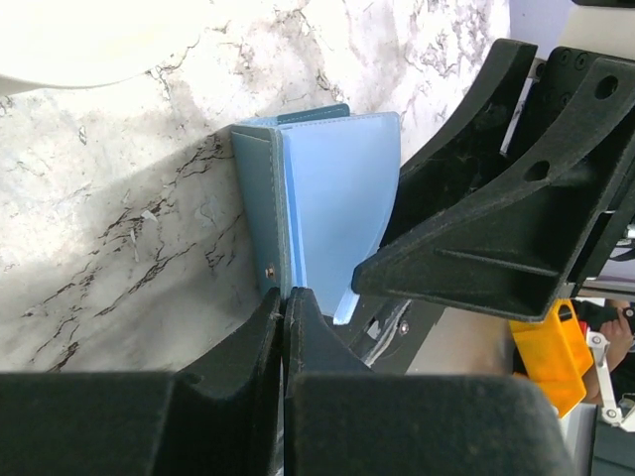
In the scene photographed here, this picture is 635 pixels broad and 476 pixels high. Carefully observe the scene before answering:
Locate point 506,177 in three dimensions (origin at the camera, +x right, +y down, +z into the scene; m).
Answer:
(0.070, -0.023, 0.160)

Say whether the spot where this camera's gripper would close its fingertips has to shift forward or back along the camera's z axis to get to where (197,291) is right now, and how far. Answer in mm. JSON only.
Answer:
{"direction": "forward", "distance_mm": 31}

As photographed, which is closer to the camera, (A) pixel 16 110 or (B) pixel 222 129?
(A) pixel 16 110

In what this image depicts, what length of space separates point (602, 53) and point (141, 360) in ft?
0.71

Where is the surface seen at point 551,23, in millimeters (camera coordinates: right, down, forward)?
(321, -295, 595)

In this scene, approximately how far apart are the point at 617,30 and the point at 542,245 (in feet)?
0.28

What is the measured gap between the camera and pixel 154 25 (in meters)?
0.07

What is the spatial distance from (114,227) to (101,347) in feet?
0.14

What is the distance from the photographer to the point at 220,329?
0.19 m

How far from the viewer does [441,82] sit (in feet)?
1.29

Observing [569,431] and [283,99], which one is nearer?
[283,99]

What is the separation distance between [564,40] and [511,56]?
0.072 feet

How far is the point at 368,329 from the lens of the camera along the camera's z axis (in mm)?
312

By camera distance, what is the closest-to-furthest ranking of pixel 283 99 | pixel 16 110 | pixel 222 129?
pixel 16 110
pixel 222 129
pixel 283 99

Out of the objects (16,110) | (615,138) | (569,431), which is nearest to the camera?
(16,110)

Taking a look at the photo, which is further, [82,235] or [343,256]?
[343,256]

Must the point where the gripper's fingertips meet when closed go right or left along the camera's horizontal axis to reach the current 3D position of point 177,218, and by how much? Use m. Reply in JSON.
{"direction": "left", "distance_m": 0.045}

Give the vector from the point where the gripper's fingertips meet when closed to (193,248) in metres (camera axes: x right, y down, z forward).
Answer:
(-0.041, -0.016, 0.028)

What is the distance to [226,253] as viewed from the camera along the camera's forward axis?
192 millimetres

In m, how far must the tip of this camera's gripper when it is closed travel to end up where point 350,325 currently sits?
0.15

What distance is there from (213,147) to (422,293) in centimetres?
10.7

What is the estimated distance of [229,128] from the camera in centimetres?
18.7

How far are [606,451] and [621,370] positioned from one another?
1236mm

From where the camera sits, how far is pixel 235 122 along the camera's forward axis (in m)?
0.19

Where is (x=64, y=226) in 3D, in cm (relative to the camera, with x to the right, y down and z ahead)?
(-7.9, -0.4, 13.3)

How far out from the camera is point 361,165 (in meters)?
0.17

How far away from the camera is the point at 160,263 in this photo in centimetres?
16.3
